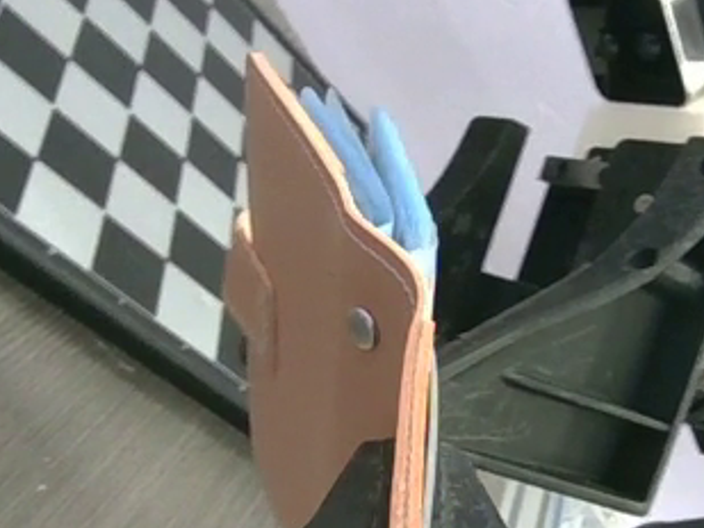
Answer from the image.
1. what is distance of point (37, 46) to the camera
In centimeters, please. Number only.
44.1
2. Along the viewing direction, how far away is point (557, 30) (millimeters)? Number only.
716
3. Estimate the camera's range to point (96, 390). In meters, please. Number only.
0.400
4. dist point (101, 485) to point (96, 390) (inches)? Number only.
1.6
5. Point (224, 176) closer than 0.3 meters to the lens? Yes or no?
no
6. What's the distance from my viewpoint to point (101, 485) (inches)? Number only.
14.9
